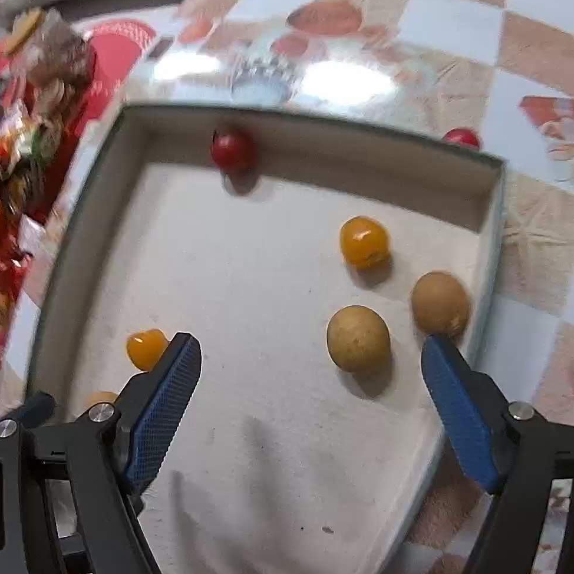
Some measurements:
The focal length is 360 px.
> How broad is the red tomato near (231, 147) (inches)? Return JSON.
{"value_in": 0.9}
